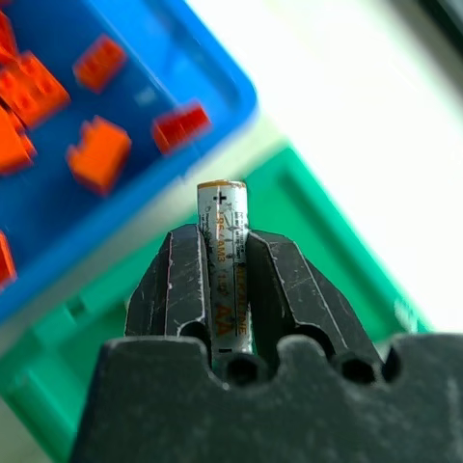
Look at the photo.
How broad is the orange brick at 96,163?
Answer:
25 mm
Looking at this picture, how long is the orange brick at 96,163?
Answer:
36 mm
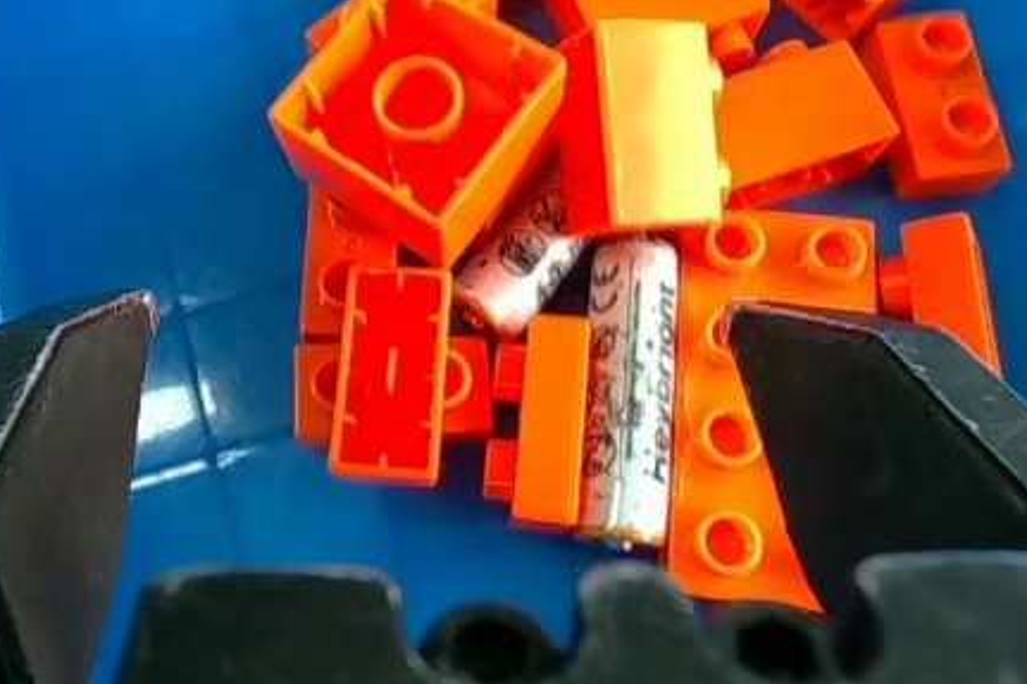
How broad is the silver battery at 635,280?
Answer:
12 mm
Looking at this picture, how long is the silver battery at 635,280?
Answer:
46 mm
